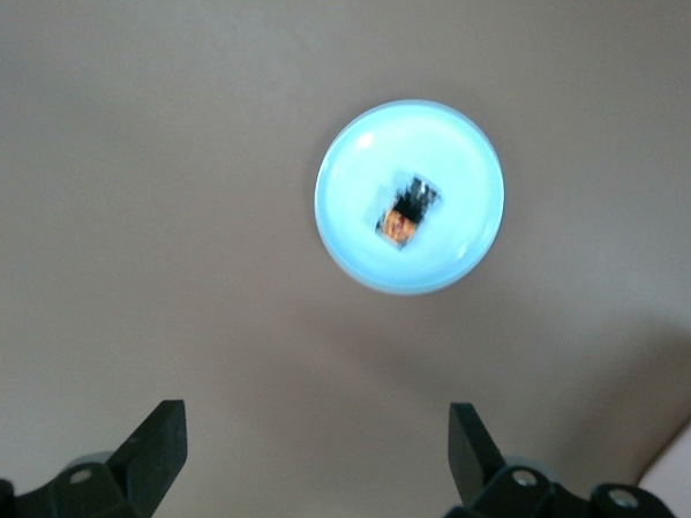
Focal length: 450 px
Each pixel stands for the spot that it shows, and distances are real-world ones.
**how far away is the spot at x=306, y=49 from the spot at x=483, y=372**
38.9 cm

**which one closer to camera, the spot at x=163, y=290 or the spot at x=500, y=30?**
the spot at x=500, y=30

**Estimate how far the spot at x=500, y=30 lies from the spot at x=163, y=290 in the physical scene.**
43.7 cm

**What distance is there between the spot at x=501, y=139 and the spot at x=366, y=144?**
13.6 cm

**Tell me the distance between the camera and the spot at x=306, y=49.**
43.7 cm

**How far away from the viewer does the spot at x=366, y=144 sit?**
44.6 cm

